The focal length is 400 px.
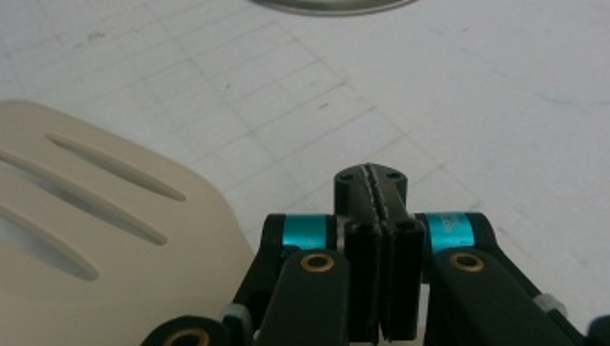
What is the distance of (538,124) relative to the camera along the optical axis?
151 millimetres

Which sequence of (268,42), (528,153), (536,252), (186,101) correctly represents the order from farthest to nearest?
(268,42) > (186,101) > (528,153) > (536,252)

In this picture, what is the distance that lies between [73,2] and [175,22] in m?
0.07

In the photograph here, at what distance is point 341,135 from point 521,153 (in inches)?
2.67

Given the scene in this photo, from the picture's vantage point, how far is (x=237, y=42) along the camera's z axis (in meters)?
0.19

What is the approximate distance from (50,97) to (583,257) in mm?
215

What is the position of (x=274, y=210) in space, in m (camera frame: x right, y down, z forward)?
(-0.010, 0.013, 0.136)

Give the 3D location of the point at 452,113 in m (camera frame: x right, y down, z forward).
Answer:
(0.060, -0.024, 0.157)

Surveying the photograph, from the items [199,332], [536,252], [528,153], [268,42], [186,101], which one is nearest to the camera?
[199,332]

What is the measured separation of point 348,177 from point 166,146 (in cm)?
9.2

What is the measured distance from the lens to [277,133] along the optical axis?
0.16 m

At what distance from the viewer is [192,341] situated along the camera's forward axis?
0.187ft

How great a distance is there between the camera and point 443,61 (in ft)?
0.58

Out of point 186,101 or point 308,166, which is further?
point 186,101

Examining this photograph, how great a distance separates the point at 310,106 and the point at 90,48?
116mm

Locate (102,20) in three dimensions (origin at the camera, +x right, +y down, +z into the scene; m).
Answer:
(-0.104, -0.079, 0.212)

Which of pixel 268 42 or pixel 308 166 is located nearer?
pixel 308 166

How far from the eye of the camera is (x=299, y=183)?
0.14 meters

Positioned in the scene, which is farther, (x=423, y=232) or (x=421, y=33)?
(x=421, y=33)

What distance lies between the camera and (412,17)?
19.8 cm

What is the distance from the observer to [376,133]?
0.15m

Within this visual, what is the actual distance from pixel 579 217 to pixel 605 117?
5.3cm

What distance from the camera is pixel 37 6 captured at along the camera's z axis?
0.22 m
